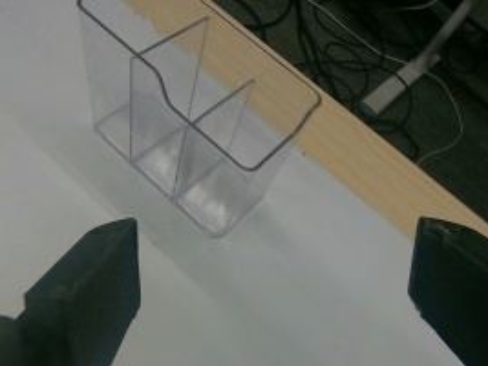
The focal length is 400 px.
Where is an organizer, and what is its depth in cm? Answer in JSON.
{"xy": [167, 125], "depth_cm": 22.4}
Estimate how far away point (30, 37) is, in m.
0.317
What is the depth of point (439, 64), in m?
1.563
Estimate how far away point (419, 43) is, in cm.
157.2
